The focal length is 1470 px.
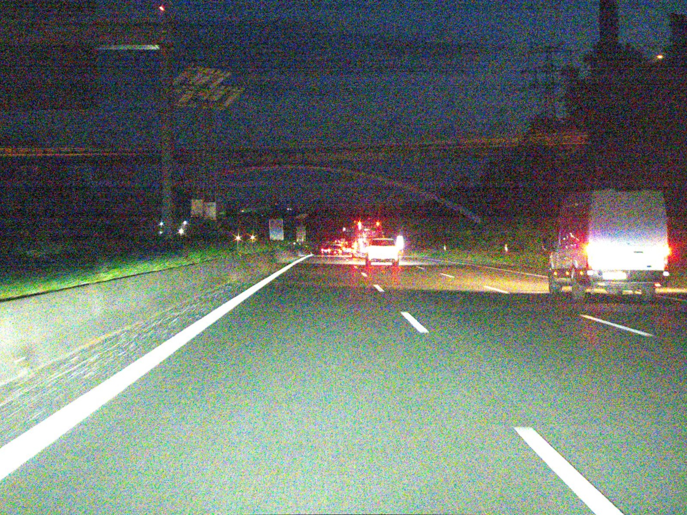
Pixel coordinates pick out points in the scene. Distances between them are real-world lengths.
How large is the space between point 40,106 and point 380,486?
36.1 m

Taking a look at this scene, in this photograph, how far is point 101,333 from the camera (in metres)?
20.0

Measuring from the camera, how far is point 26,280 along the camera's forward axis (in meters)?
16.9

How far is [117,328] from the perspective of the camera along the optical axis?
21470 millimetres

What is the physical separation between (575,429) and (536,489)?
9.15 feet

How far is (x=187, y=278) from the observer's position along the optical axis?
32.6m

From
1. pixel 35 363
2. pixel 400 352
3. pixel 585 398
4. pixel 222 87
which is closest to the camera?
pixel 585 398

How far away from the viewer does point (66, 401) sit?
13.3 m

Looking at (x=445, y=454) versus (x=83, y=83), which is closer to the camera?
(x=445, y=454)

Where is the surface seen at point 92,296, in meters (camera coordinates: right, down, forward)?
(-3.45, 0.54, 20.20)

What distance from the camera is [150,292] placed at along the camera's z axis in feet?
86.2

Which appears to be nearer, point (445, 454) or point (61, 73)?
point (445, 454)

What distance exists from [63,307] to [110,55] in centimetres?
2637

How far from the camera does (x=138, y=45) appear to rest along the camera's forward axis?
42.4 meters

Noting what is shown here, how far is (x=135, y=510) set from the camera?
319 inches

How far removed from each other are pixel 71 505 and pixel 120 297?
1446 cm

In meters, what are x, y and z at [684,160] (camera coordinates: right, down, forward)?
(16.89, -4.76, 72.86)

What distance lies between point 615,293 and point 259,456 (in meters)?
26.3

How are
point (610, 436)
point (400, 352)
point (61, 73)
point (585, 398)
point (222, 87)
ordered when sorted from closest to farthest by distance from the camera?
point (610, 436) → point (585, 398) → point (400, 352) → point (61, 73) → point (222, 87)

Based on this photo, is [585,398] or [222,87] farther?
[222,87]

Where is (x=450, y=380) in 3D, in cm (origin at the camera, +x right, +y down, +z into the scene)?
(111, 127, 1533)

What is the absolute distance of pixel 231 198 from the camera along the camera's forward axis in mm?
56793

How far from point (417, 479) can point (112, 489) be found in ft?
6.30
